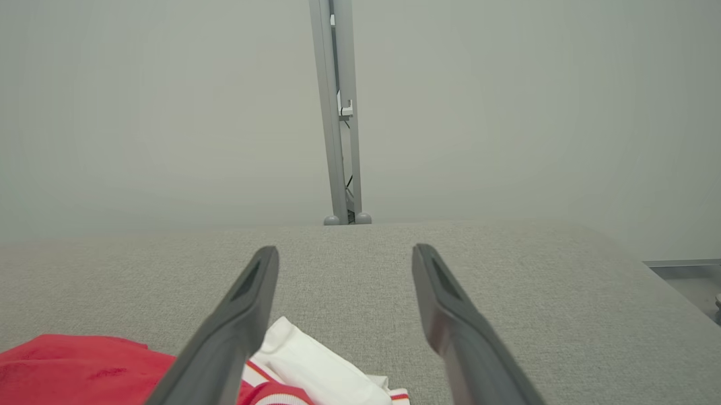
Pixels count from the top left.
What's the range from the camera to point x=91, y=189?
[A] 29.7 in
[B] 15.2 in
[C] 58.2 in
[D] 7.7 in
[A] 29.7 in
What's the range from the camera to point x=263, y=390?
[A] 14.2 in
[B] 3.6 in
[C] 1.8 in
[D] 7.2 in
[D] 7.2 in
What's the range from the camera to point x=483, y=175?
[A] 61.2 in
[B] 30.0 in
[B] 30.0 in
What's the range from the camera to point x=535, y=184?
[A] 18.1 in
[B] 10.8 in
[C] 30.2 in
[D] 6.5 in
[C] 30.2 in
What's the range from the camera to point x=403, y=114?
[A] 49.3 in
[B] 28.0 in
[B] 28.0 in
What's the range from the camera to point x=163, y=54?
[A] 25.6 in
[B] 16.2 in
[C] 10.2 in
[A] 25.6 in
